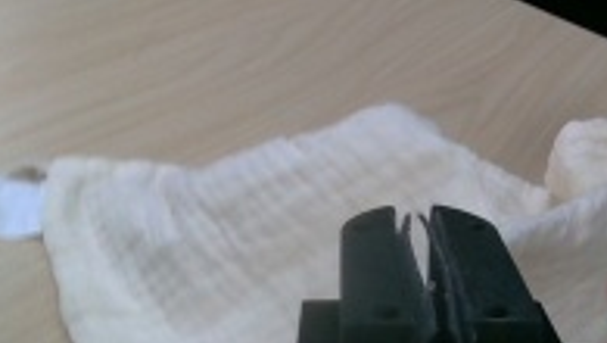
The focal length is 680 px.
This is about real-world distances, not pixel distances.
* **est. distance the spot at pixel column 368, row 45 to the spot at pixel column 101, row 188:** 250 millimeters.
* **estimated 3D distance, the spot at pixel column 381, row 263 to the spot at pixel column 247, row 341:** 170 millimeters.
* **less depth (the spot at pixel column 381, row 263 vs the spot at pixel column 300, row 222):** The spot at pixel column 381, row 263.
